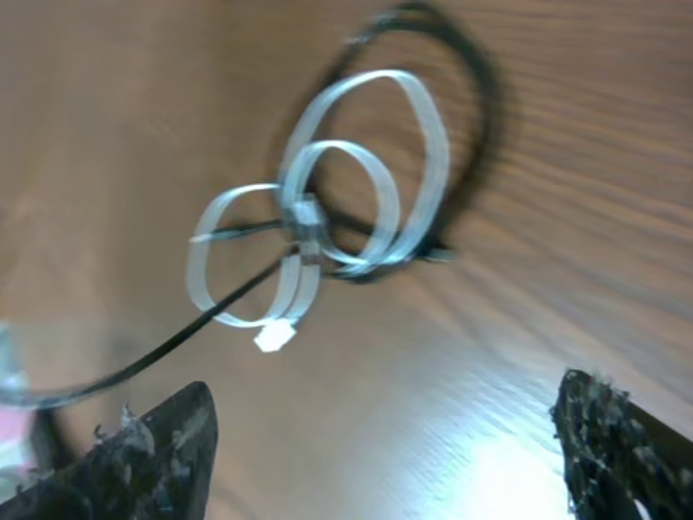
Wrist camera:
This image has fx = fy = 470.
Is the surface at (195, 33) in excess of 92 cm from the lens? no
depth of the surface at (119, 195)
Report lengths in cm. 53.5 cm
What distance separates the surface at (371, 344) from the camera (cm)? 26.2 cm
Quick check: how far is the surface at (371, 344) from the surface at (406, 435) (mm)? 51 mm
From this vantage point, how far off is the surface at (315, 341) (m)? 0.294 m
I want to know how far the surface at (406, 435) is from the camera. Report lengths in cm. 24.1 cm
